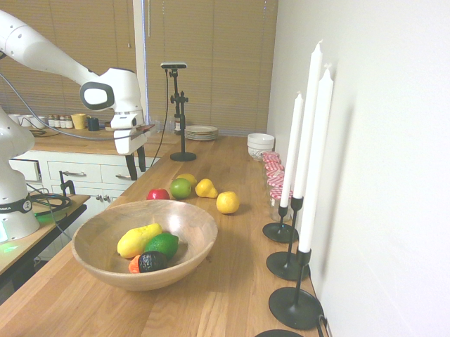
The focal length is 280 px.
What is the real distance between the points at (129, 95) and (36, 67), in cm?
29.1
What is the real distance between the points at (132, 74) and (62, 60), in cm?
24.5
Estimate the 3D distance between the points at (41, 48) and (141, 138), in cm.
37.5
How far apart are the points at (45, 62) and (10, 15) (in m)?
0.141
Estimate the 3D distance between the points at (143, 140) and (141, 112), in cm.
11.1
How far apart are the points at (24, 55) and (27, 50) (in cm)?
1.9
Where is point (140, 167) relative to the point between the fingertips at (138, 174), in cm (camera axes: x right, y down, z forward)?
-0.3, -2.4, 3.5
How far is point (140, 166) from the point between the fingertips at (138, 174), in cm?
4.3
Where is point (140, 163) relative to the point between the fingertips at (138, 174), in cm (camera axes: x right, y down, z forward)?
-0.5, -3.6, 3.1
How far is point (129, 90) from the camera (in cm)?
82.1
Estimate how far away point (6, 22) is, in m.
0.761
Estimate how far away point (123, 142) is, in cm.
80.4
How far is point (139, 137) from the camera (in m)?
0.908
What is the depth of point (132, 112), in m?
0.839
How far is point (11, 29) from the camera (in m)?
0.764
